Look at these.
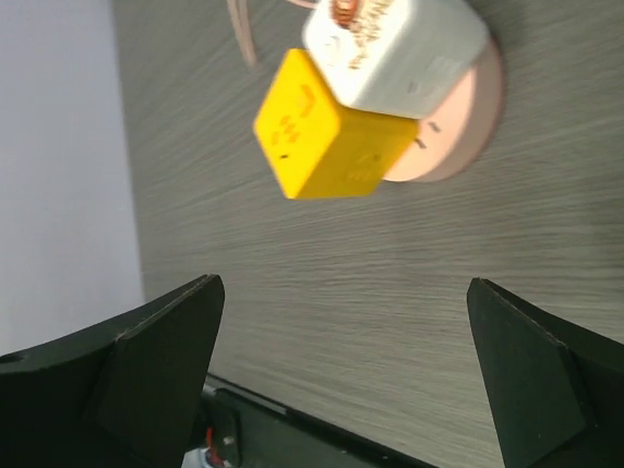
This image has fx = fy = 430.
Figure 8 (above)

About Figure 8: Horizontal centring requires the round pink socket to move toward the left.
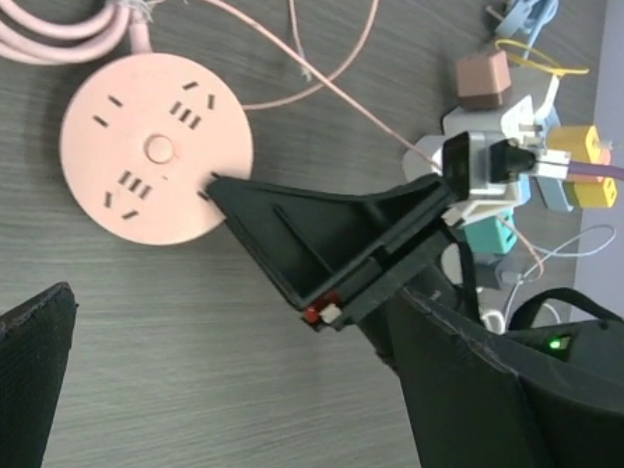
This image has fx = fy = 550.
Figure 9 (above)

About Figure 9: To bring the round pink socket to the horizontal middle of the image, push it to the right.
